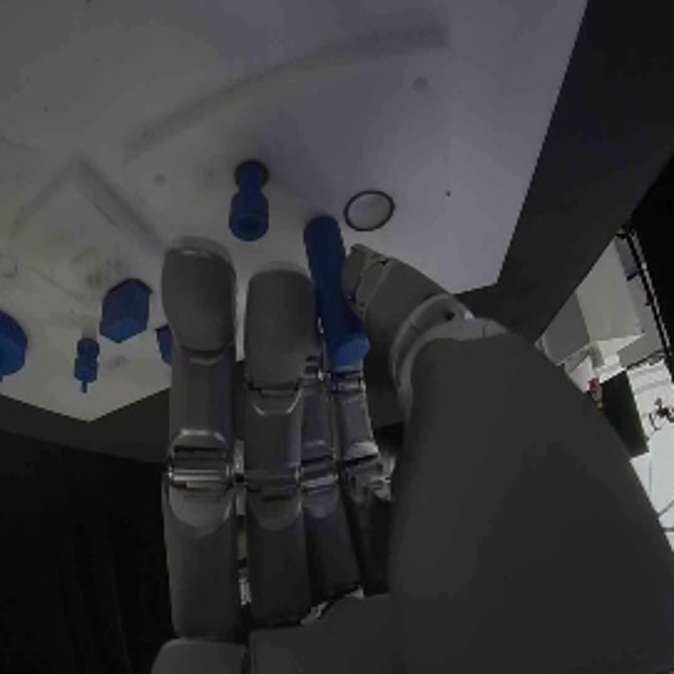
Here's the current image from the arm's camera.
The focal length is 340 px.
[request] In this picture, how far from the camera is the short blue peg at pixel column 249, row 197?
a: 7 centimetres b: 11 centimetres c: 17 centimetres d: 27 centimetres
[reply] b
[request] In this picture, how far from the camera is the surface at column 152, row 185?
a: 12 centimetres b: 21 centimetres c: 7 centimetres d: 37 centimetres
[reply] a
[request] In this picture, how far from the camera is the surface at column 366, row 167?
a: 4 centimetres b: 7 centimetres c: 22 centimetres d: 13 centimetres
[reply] d
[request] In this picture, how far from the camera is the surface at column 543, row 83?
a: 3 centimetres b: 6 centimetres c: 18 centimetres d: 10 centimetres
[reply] d
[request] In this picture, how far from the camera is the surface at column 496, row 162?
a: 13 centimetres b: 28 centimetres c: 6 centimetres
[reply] a
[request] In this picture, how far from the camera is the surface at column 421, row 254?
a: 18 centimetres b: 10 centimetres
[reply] a
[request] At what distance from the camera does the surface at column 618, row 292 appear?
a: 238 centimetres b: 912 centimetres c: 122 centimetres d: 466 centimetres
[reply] c
